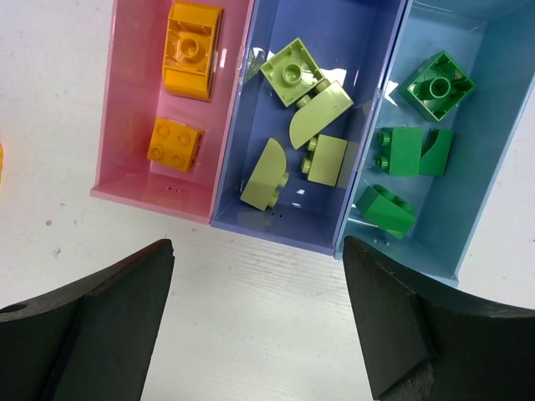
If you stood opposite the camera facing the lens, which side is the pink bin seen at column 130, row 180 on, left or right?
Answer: Right.
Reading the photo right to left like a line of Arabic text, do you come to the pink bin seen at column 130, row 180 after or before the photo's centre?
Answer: After.
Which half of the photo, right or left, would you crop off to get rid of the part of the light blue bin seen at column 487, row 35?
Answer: Right.
